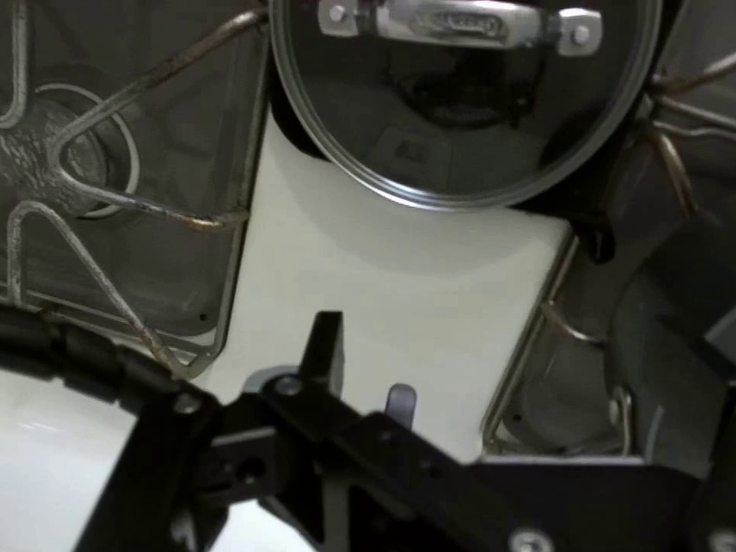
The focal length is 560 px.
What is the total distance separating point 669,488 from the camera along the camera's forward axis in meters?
0.088

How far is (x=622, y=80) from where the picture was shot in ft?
0.814

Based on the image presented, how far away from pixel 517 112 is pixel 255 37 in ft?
0.444

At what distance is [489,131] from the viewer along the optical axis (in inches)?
10.69

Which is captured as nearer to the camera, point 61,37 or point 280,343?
point 61,37

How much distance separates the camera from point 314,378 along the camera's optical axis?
0.402ft

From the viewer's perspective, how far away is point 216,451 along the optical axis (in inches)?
4.24

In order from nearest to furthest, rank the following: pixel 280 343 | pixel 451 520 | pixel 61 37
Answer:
1. pixel 451 520
2. pixel 61 37
3. pixel 280 343

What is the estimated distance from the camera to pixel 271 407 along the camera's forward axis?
111 millimetres

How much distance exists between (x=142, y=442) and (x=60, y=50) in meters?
0.280

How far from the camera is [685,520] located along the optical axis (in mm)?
73

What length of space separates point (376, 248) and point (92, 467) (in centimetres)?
26.5

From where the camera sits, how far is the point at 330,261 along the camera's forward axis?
0.330m

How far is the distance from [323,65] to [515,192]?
113mm

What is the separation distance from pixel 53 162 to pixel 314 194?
148 mm

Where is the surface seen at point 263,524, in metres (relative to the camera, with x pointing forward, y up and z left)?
(0.421, -0.185, 0.077)

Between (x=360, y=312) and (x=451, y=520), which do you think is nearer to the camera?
(x=451, y=520)

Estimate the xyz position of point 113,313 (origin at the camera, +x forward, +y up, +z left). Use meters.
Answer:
(0.369, -0.024, 0.164)

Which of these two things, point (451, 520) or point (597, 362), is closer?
point (451, 520)

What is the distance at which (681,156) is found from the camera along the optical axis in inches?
10.70

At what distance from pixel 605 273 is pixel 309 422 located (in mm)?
245

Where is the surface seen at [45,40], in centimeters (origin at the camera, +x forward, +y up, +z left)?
(30.2, 12.3, 16.8)

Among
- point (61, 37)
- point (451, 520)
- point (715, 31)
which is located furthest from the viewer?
point (61, 37)
